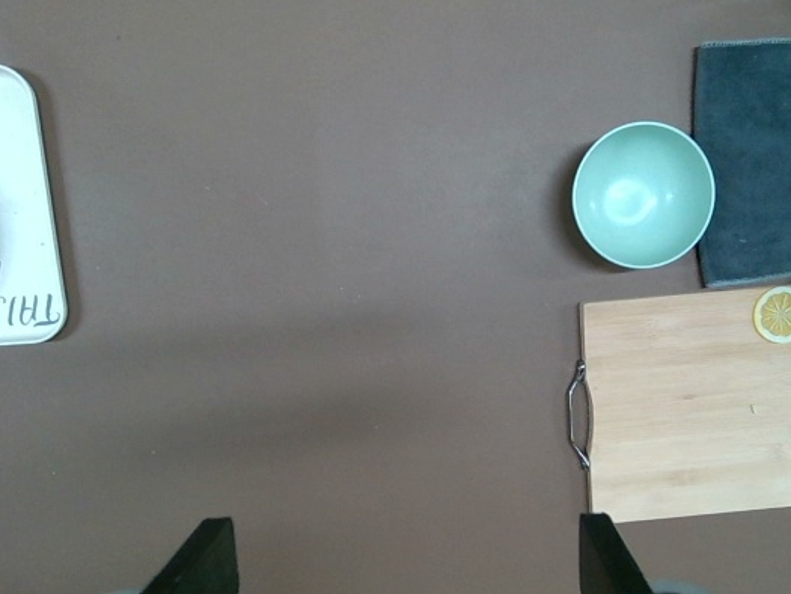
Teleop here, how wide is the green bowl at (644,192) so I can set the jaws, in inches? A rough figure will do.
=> 5 inches.
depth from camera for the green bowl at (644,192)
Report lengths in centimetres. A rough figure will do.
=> 57 centimetres.
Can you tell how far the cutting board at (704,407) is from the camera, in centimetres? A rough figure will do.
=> 60 centimetres.
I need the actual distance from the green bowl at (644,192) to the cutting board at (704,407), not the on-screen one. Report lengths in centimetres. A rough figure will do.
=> 23 centimetres.
